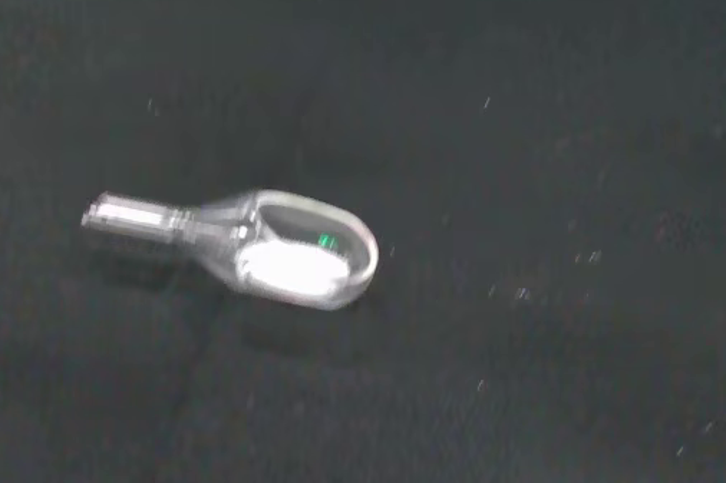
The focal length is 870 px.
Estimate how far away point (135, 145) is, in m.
0.377
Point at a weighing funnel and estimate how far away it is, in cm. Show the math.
Pixel: (240, 250)
Opposite edges: (90, 206), (376, 266)
Span in the image = sqrt((376 - 90)^2 + (266 - 206)^2) = 292 px
Physical span ≈ 11.0 cm
Distance = focal length * physical span / span in the image = 870 * 11.0 / 292 = 32.8 cm
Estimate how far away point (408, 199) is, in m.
0.366
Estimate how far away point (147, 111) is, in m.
0.399
